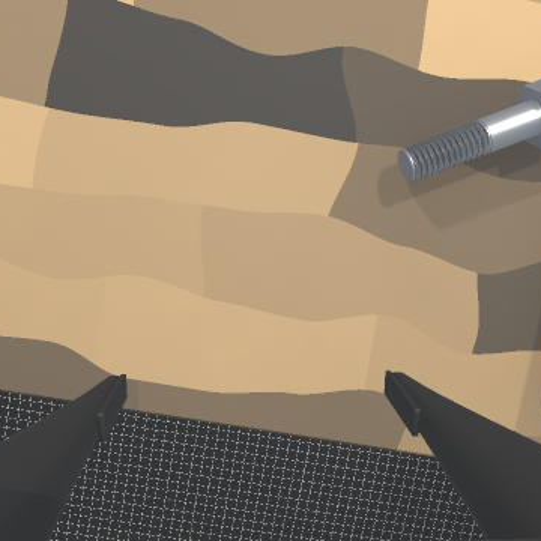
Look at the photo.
Looking at the gripper, is the bolt off to its left or its right?
Answer:
right
To get the tool pointing straight at the point at 63,113, which way do I go and by how much?
Answer:
8.4 centimetres to the left, 8.8 centimetres up
you're the gripper. is the point at 334,403 less than 20 centimetres from your fingertips? Reply YES or NO.
Answer:
YES
up or down in the picture so the gripper points at the bolt
Answer:
up
How far does the TCP still need to travel forward to reach the level of the bolt?
Answer:
7.4 centimetres
